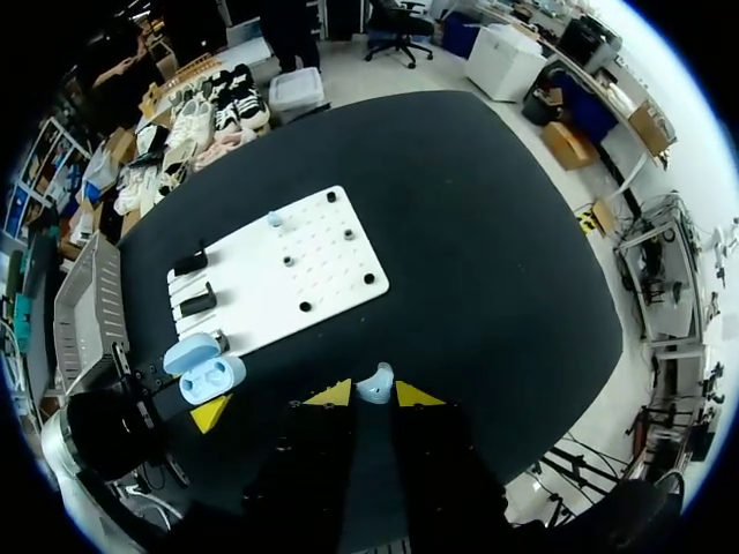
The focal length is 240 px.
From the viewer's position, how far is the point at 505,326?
0.291m

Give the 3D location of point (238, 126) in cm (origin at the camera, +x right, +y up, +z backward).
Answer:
(-46.3, 55.7, -59.4)

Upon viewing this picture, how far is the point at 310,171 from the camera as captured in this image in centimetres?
32.0

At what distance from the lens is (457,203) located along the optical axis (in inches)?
12.59

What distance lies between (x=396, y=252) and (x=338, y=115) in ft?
0.917

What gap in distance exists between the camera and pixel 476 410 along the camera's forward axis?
26.9cm

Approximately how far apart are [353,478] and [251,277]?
29.1 centimetres

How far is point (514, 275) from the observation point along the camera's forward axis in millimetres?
305

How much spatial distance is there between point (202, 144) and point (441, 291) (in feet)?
2.893

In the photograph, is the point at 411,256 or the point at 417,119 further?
the point at 417,119

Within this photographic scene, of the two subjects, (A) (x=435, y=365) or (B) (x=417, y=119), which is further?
(B) (x=417, y=119)

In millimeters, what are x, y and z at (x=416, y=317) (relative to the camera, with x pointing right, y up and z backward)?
(50, -34, -287)

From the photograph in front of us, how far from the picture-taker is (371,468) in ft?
0.817

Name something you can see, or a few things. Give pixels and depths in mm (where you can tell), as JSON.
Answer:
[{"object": "black stands", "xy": [199, 301], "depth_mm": 243}, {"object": "small pale blue earbud", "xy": [374, 383]}]

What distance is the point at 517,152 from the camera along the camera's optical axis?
0.354 meters

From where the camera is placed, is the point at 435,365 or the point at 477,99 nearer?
the point at 435,365

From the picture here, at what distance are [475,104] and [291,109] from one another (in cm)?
110.5

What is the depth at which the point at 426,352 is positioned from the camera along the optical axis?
0.280 meters
